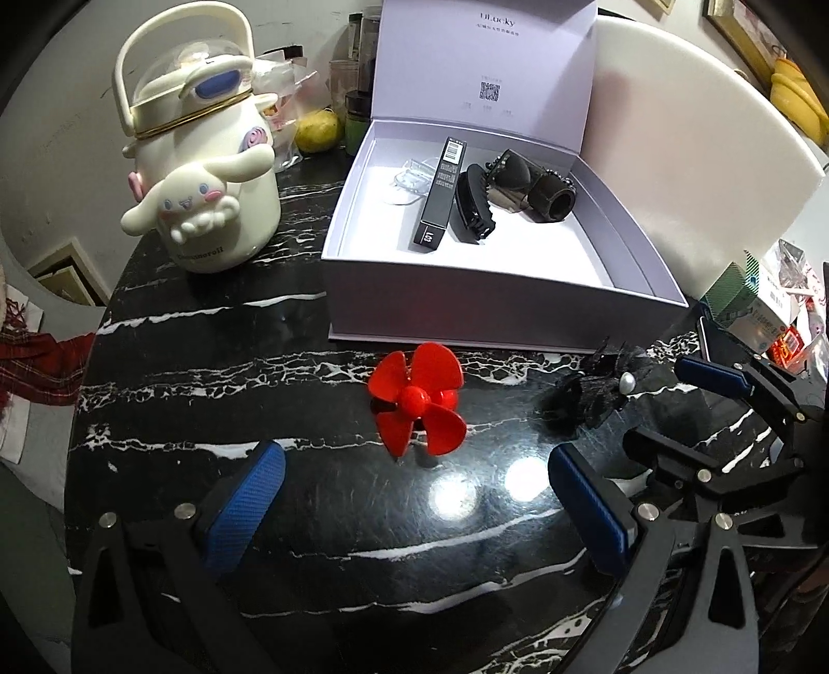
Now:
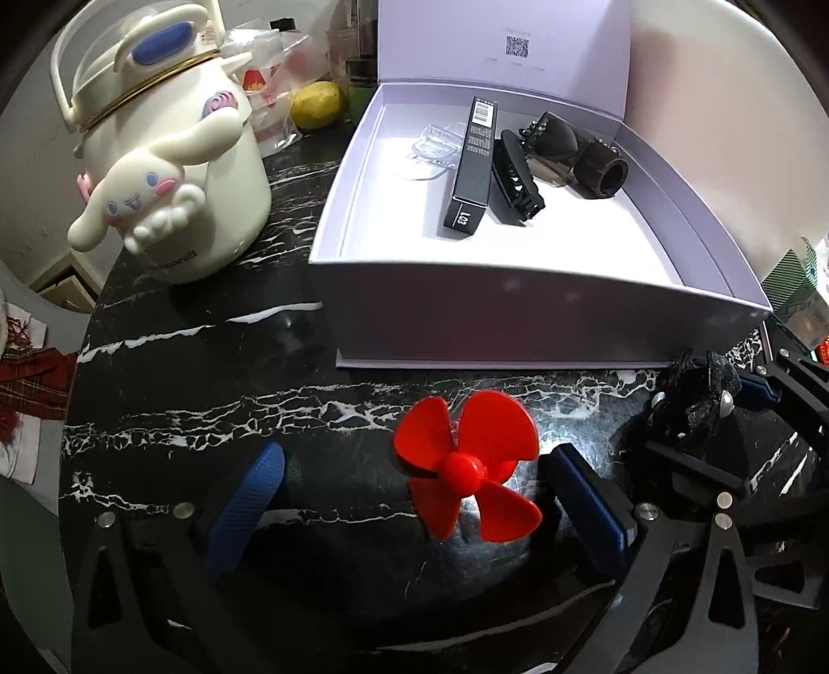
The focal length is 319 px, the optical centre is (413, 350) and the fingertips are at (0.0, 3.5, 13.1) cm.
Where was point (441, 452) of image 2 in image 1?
[400, 388]
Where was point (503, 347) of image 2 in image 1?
[450, 327]
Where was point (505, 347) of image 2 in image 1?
[452, 328]
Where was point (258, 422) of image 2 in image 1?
[267, 376]
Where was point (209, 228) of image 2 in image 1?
[236, 231]
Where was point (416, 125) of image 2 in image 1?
[399, 158]
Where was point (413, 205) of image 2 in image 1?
[391, 225]
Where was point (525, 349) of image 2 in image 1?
[470, 331]
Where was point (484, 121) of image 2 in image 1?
[452, 159]
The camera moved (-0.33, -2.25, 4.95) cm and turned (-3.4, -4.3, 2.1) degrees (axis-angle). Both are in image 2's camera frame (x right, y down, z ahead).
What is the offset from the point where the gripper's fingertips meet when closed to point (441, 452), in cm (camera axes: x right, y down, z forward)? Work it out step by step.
Same point in image 1: (400, 388)
Lens distortion: small
Corrected for the turn = (400, 388) rotated by (3.4, 4.3, -2.1) degrees = (425, 369)
Parallax in y = 369 - 452 = -83 px
Pixels from centre = 369 - 350 = 19 px
Depth = (focal length * move down - pixels from centre * move ahead) / parallax = (319 * (-2.25) - 19 * 4.95) / (-83) = (-717.75 - 94.05) / (-83) = -811.8 / (-83) = 9.8 cm
Right of the camera = (x - centre x) * depth / focal length = (441 - 413) * 9.8 / 319 = 0.9 cm
Down from the camera = (y - centre y) * depth / focal length = (452 - 350) * 9.8 / 319 = 3.1 cm
Offset = (right, down, depth) - fingertips = (0.9, 3.1, 9.8) - (0.0, 3.5, 13.1) = (0.9, -0.4, -3.3) cm
Would the fingertips close on that exact spot? maybe
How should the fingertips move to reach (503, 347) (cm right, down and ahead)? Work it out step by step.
Same point in image 1: (450, 327)
Lens distortion: small
Corrected for the turn = (450, 327) rotated by (3.4, 4.3, -2.1) degrees = (474, 306)
Parallax in y = 306 - 347 = -41 px
Pixels from centre = 306 - 350 = -44 px
Depth = (focal length * move down - pixels from centre * move ahead) / parallax = (319 * (-2.25) - (-44) * 4.95) / (-41) = (-717.75 - (-217.8)) / (-41) = -499.95 / (-41) = 12.2 cm
Right of the camera ~ 3.6 cm
Down from the camera ~ -0.1 cm
Offset = (right, down, depth) - fingertips = (3.6, -0.1, 12.2) - (0.0, 3.5, 13.1) = (3.6, -3.6, -0.9) cm
Would the fingertips close on that exact spot? no
